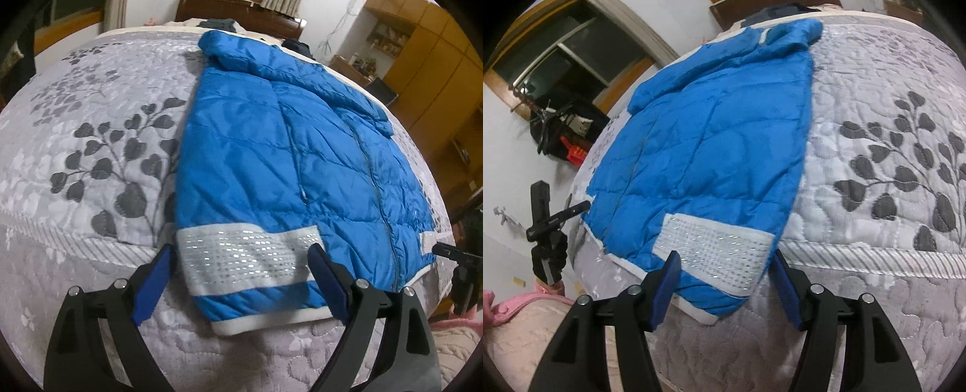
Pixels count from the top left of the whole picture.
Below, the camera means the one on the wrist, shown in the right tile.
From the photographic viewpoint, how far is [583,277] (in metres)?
0.233

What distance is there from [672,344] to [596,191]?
1.052ft

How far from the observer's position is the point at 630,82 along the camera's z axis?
1.491m

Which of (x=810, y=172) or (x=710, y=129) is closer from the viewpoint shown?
(x=810, y=172)

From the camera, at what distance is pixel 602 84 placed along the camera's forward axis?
4.233ft

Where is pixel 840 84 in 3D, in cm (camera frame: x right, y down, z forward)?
(12.0, -12.6, 13.5)

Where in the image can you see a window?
[558,60]

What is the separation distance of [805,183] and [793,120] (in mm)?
56

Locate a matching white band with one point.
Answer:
(715, 247)

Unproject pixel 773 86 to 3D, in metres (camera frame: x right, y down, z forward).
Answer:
(0.050, -0.122, 0.159)

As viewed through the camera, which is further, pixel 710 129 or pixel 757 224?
pixel 710 129

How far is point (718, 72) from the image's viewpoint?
0.767ft

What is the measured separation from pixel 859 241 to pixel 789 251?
0.045 metres

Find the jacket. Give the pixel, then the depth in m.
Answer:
[712, 136], 0.170 m

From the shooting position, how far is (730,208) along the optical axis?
0.428 feet

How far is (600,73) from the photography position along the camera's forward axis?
1.220m

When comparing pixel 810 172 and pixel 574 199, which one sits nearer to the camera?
pixel 810 172

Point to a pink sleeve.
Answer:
(519,305)

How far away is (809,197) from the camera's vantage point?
11.4 centimetres

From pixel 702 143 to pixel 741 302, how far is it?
142 millimetres

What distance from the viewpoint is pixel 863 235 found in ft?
0.283
